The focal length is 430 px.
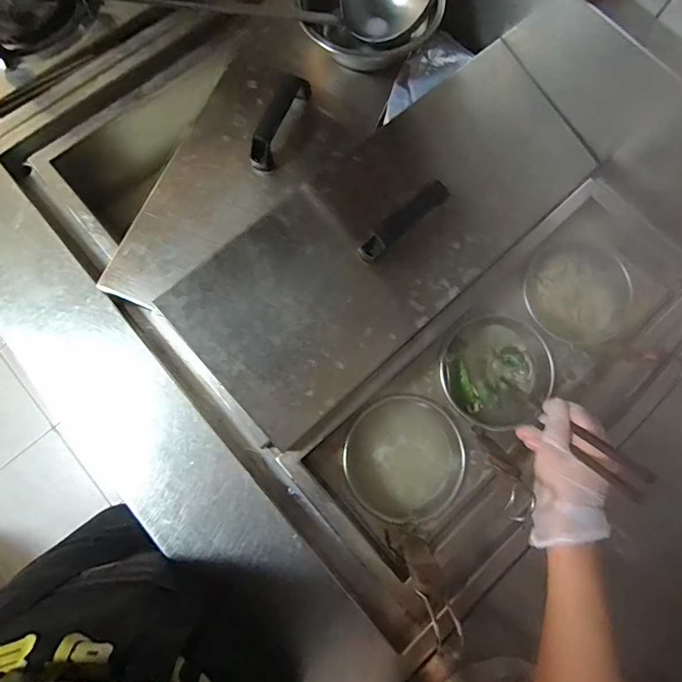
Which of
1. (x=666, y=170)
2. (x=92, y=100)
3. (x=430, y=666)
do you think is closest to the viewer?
(x=430, y=666)

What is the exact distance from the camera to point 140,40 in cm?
62.1

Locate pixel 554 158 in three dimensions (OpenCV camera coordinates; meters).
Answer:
(0.290, -0.248, 0.558)

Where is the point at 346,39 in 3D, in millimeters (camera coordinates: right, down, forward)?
(8, -429, 590)

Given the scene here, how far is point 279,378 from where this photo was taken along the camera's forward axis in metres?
0.51

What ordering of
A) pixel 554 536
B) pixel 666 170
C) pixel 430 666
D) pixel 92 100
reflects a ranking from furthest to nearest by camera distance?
pixel 92 100
pixel 666 170
pixel 430 666
pixel 554 536

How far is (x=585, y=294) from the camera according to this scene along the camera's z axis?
0.64 metres

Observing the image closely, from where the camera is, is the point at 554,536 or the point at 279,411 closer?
the point at 554,536

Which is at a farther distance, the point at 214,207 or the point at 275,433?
the point at 214,207

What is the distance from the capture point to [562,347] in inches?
23.08

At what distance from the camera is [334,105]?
1.921 ft

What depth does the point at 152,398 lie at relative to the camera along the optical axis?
539 millimetres

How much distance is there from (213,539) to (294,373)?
20.4 centimetres

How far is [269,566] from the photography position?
0.50m

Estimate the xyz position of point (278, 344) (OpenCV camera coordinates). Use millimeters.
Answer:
(-71, 3, 504)

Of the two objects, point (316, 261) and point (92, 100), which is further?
point (92, 100)

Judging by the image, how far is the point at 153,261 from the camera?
1.786ft

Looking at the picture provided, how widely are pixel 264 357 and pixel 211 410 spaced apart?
11.3 centimetres

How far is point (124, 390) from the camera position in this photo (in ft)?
1.78

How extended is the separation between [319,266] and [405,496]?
32.5 centimetres

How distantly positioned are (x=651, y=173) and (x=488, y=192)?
23.2 cm

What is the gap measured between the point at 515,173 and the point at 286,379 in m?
0.40

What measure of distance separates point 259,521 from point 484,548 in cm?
25.9
